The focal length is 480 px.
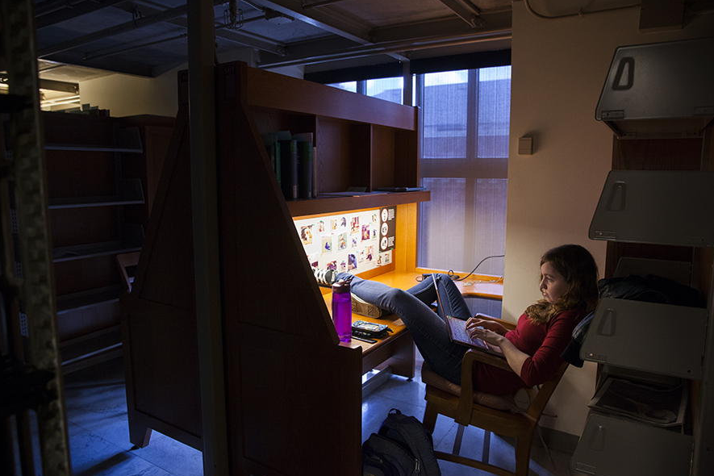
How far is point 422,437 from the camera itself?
7.45ft

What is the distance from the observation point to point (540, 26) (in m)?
2.67

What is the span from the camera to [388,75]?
4.42m

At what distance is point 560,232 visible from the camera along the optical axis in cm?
274

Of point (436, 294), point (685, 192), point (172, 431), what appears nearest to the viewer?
point (685, 192)

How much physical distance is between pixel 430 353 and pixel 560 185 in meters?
1.21

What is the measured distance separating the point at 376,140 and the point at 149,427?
235cm

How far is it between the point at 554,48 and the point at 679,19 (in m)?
0.58

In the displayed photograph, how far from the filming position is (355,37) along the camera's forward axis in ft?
11.9

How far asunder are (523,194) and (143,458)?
262 cm

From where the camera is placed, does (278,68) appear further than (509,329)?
Yes

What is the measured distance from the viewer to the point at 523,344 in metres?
2.26

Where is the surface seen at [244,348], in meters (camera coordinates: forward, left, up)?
(2.25, 0.52, -0.51)

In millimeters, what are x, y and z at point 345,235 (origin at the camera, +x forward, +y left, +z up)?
(3287, 77, 19)

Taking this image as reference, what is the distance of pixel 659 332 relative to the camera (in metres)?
1.43

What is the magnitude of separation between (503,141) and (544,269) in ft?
6.33

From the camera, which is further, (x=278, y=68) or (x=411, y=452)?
(x=278, y=68)

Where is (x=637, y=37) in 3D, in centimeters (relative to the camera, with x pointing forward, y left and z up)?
(244, -142, 102)

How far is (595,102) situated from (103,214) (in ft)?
13.1

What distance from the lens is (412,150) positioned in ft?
12.2

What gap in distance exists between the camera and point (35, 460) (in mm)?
2592

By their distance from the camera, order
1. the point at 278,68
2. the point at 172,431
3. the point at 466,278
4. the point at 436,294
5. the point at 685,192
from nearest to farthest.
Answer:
1. the point at 685,192
2. the point at 172,431
3. the point at 436,294
4. the point at 466,278
5. the point at 278,68

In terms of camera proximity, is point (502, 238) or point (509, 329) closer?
point (509, 329)
